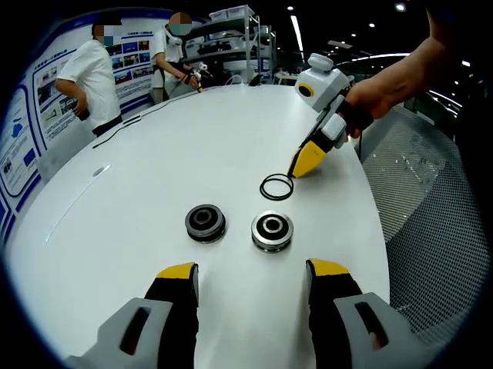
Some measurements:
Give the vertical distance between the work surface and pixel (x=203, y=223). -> Its height is 0.8 in.
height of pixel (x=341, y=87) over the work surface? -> It's 5.5 in up.
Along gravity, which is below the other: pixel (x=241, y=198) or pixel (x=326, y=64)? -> Pixel (x=241, y=198) is lower.
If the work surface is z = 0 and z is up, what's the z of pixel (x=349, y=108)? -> Its height is 4.4 in.
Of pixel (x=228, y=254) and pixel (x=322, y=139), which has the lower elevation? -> It's pixel (x=228, y=254).
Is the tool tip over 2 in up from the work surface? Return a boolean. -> false
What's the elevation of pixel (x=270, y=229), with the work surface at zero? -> It's 0.7 in up.
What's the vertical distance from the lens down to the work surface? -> It's 5.9 in up.
